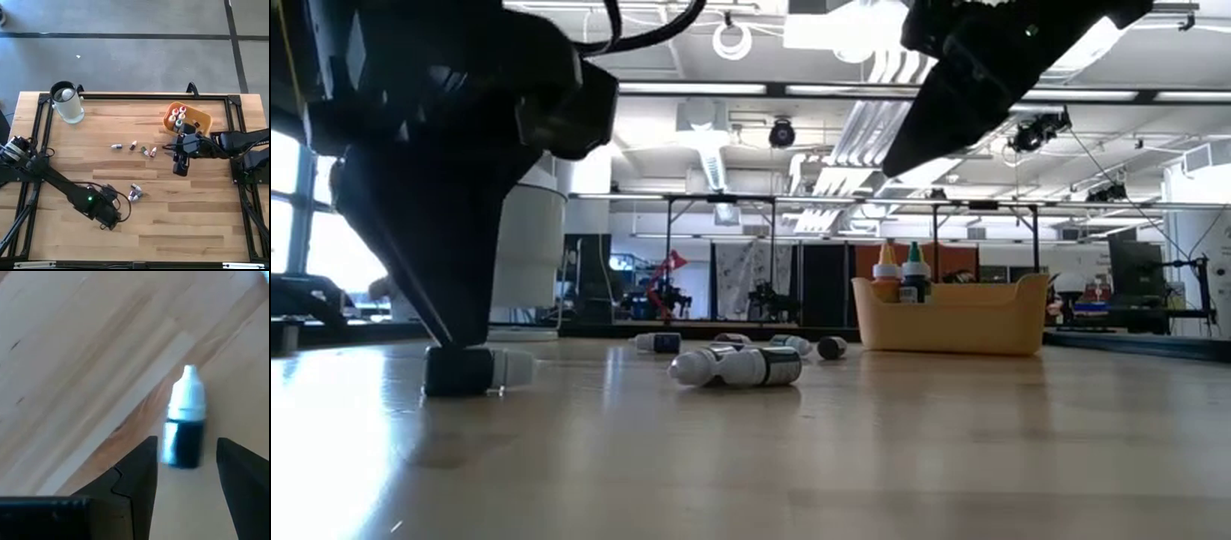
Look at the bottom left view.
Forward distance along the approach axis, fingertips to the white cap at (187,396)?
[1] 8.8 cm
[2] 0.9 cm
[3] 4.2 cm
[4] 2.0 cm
2
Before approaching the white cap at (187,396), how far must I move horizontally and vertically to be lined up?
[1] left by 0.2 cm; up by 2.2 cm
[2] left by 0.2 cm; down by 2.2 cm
1
